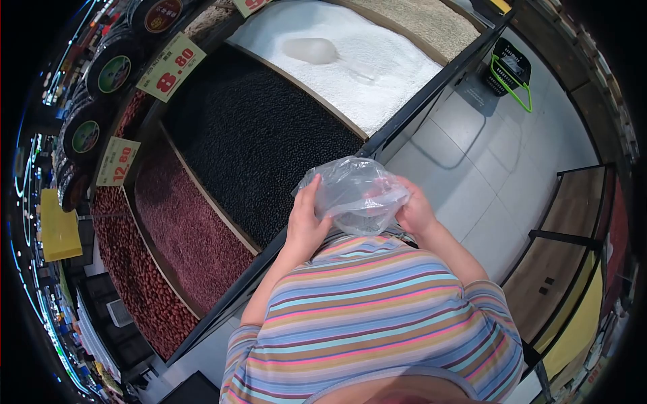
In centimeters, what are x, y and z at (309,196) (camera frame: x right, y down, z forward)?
(-3.1, -2.3, 36.4)

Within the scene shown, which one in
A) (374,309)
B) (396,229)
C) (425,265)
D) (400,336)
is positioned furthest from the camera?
(396,229)

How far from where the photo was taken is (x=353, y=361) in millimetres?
156

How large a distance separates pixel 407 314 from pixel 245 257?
0.544 m

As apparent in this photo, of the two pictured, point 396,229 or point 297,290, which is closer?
point 297,290

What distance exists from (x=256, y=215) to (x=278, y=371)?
1.457 feet

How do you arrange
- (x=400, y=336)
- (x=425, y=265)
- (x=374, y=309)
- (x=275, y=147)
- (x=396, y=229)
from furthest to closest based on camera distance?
(x=275, y=147)
(x=396, y=229)
(x=425, y=265)
(x=374, y=309)
(x=400, y=336)

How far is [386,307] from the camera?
20.6cm

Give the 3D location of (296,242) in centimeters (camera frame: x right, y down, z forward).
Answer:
(-5.2, 5.8, 35.3)

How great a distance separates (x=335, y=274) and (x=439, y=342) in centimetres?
15.4

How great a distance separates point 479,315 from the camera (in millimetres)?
177

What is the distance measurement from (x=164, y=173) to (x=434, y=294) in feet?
2.800

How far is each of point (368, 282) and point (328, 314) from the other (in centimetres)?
6.4

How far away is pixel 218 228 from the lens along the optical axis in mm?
567

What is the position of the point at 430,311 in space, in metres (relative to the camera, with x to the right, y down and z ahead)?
(0.113, 0.113, 0.186)

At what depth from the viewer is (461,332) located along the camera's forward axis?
0.516 ft

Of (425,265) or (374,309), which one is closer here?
(374,309)

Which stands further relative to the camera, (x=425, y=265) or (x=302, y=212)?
(x=302, y=212)

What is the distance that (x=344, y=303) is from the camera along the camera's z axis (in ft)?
0.730

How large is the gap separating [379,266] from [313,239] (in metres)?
0.143

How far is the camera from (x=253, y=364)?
18.7 centimetres

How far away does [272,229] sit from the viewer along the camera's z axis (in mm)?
553

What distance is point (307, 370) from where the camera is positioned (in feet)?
0.519
